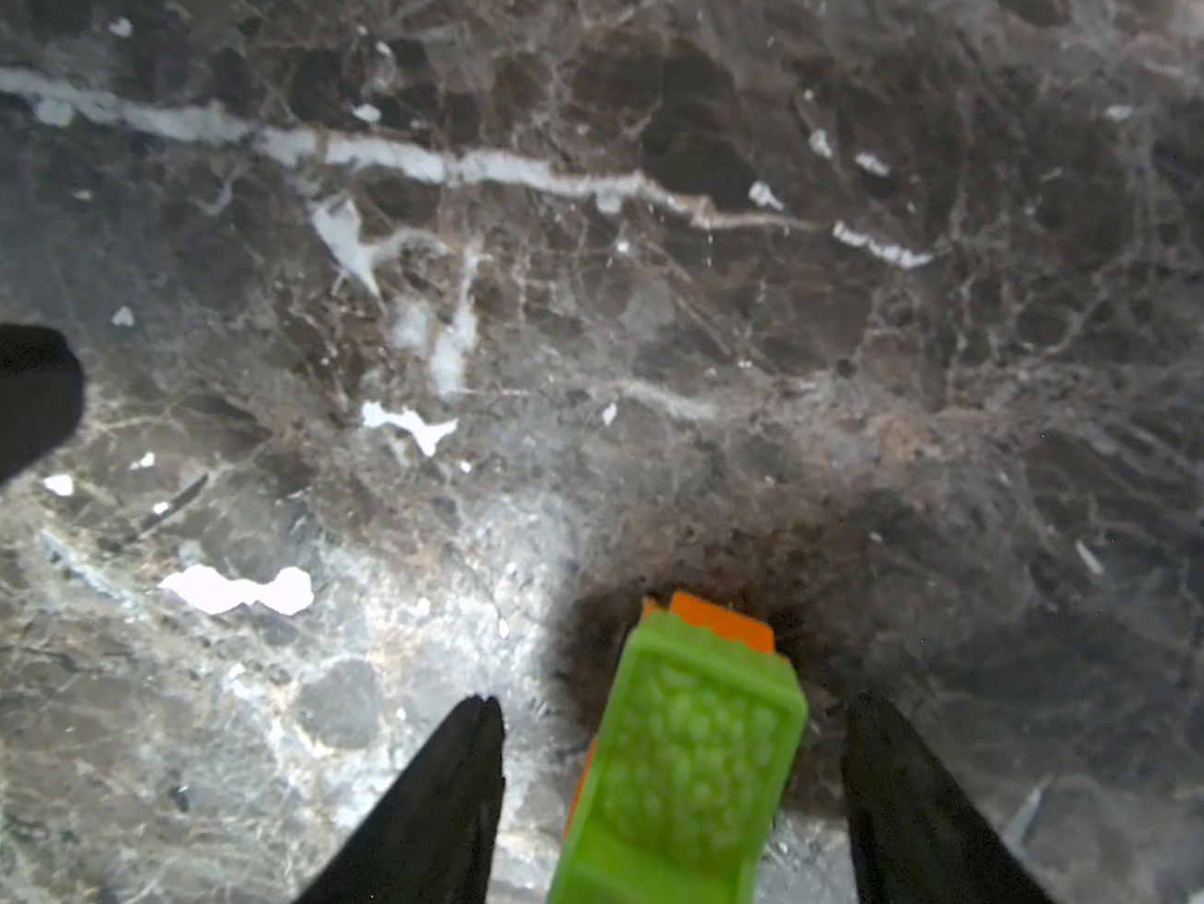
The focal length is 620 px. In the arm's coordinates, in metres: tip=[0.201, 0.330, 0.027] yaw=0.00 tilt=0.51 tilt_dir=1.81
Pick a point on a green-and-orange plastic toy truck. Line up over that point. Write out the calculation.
Green-and-orange plastic toy truck: at (683, 756)
Going straight down, the gripper lands at: (666, 720)
Gap right in the picture ~ 0.004 m
Gap up in the picture ~ 0.001 m
Picture right, in the arm's axes = (cos(yaw), sin(yaw)) = (cos(0.00), sin(0.00)) = (1.000, 0.000)
Picture up, in the arm's axes = (-sin(yaw), cos(yaw)) = (0.000, 1.000)
Move = gap right * picture right + gap up * picture up = 0.004 * (1.000, 0.000) + 0.001 * (0.000, 1.000) = (0.004, 0.001) m
New position = tip + move = (0.201, 0.330) + (0.004, 0.001) = (0.205, 0.331) m
Length of the move = sqrt(0.004**2 + 0.001**2) = 0.004 m
Lined up to begin with (within 0.02 m)? 0.004 < 0.02, so yes
